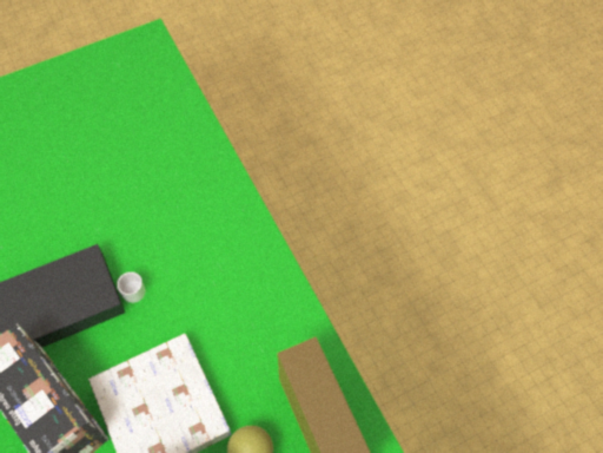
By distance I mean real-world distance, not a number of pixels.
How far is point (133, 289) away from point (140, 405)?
20.4 centimeters.
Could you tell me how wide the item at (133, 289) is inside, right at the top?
3.6 centimeters.
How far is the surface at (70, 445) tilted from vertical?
0°.
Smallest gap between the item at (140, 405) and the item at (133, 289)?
9.9 centimeters.
